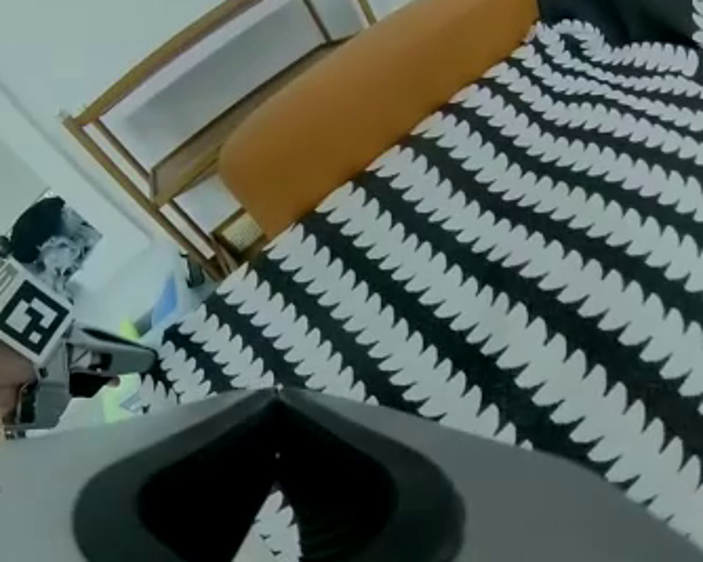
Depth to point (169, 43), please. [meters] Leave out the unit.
0.43
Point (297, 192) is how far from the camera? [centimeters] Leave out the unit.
35
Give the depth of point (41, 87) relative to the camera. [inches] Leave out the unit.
20
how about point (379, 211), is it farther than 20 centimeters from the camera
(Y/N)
Y.
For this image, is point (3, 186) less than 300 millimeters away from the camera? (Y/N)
N.
